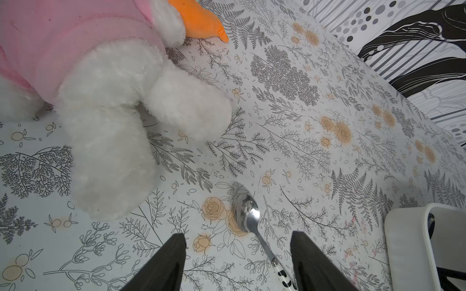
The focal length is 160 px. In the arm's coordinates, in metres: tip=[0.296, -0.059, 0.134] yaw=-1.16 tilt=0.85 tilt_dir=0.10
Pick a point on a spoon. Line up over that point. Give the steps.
Spoon: pixel (246, 208)
Going straight down, the gripper lands at: (203, 221)
Error right in the image ~ 0.051 m
Error up in the image ~ 0.014 m
Image right, in the arm's axes = (cos(yaw), sin(yaw)) = (cos(-1.16), sin(-1.16)) = (0.399, -0.917)
Image up, in the arm's axes = (-sin(yaw), cos(yaw)) = (0.917, 0.399)
Move = error right * image right + error up * image up = 0.051 * (0.399, -0.917) + 0.014 * (0.917, 0.399) = (0.033, -0.041) m
Goal = tip + move = (0.296, -0.059) + (0.033, -0.041) = (0.329, -0.100) m
Distance to move = sqrt(0.033**2 + (-0.041)**2) = 0.053 m
Lined up already (within 0.02 m)? 0.053 >= 0.02, so no
